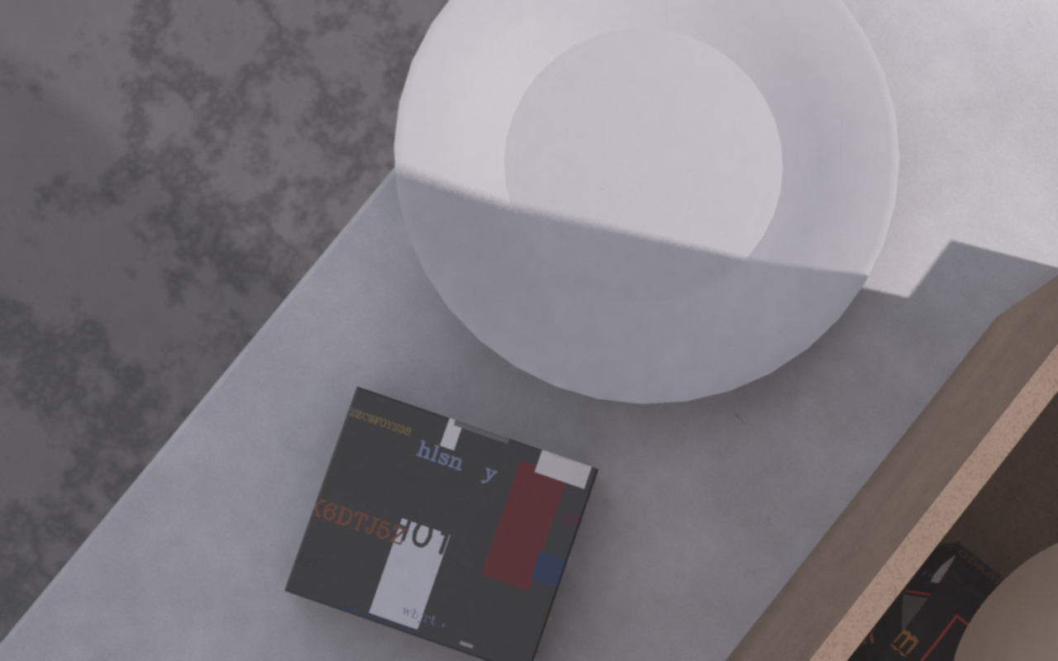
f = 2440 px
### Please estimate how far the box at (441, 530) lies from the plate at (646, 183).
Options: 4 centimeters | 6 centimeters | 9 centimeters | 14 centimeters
14 centimeters

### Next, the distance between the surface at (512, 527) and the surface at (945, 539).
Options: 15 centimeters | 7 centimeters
15 centimeters

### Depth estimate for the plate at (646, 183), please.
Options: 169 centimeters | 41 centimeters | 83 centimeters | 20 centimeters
83 centimeters

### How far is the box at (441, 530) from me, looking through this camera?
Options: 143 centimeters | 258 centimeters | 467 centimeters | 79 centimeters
79 centimeters

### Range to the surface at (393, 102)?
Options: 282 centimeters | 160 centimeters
160 centimeters

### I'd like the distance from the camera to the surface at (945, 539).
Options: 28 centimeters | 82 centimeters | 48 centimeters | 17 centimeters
82 centimeters

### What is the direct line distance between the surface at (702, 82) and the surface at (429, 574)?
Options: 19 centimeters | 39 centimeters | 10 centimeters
19 centimeters

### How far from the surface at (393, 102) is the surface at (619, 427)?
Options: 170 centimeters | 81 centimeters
81 centimeters

